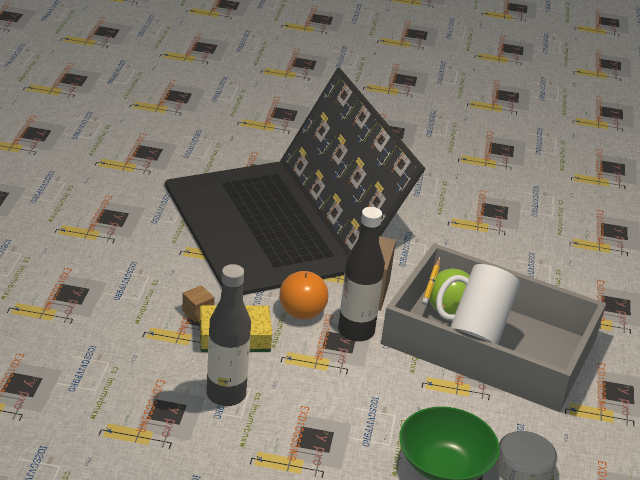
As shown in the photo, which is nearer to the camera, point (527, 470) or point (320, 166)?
point (527, 470)

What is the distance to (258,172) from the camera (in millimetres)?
2372

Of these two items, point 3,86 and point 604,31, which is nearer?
point 3,86

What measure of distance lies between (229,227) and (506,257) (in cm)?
49.1

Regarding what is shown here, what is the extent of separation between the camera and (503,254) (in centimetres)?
224.9

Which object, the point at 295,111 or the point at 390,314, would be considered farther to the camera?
the point at 295,111

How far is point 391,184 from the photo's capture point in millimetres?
2137

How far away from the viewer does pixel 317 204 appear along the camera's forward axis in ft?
7.498

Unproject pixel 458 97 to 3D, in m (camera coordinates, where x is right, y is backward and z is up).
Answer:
(0.293, -2.688, 0.301)

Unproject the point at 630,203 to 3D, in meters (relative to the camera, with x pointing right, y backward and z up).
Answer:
(0.590, -2.416, 0.069)

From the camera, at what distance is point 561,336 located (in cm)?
207.5

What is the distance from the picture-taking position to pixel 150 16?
2.866 meters

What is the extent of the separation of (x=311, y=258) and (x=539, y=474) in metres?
0.585

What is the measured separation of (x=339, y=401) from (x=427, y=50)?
1.169 metres

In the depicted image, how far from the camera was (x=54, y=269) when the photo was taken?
82.98 inches

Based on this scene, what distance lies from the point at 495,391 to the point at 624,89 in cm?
107.0

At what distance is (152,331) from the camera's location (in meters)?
2.004
